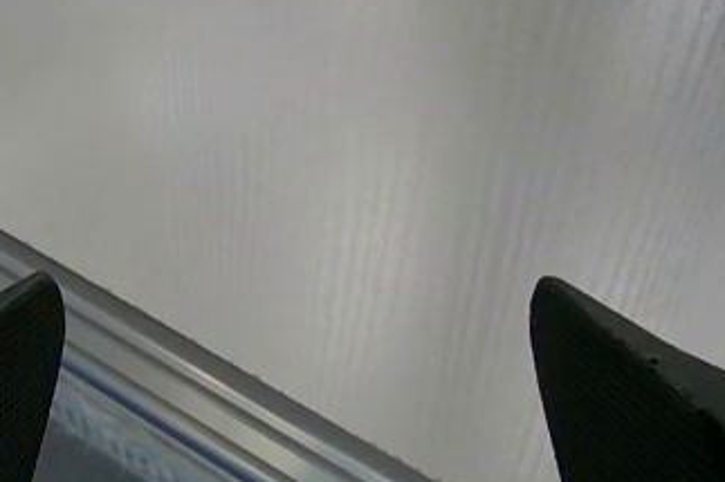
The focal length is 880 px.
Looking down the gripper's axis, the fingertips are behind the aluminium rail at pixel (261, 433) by 3.1 in.
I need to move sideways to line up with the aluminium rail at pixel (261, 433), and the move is 0.7 in left.
